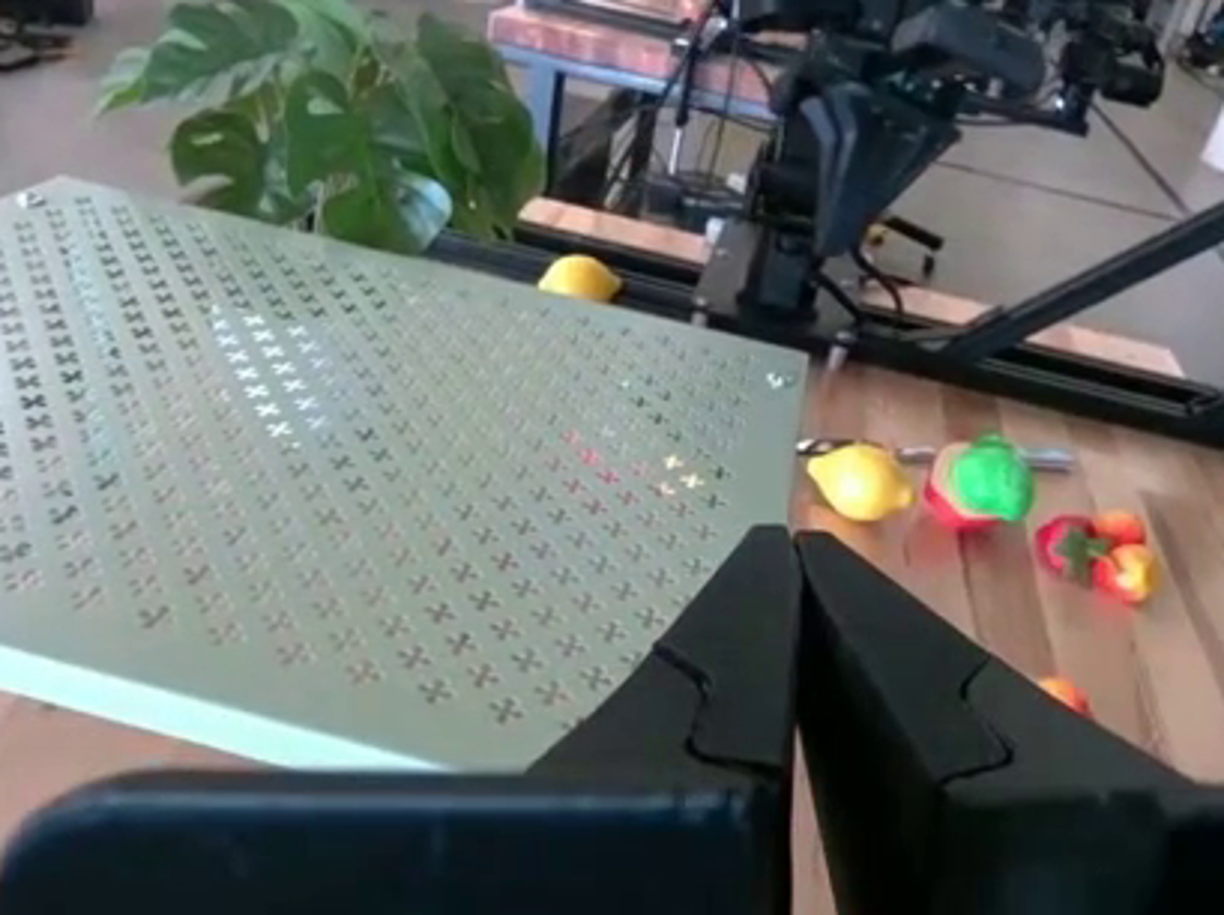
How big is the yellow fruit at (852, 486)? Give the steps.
Physical size ≈ 4.6 cm
Edge pixels: (825, 496), (901, 469)
Size in pixels = √((901 - 825)² + (496 - 469)²) = 81 px
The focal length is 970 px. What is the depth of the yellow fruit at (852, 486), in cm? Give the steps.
Distance = focal length × physical size / size in pixels = 970 × 4.6 / 81 = 55.1 cm
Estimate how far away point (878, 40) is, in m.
0.441
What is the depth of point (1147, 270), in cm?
67.4
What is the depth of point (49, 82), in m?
3.259
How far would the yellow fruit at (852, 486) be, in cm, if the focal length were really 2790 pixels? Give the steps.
Distance = focal length × physical size / size in pixels = 2790 × 4.6 / 81 = 158.4 cm
